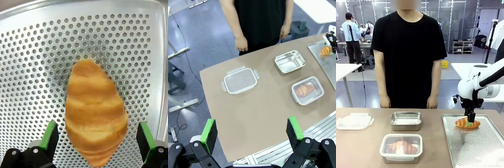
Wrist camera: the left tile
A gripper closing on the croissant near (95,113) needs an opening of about 0.06 m.
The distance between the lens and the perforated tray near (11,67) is 0.15 m.
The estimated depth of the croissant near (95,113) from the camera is 0.13 m.
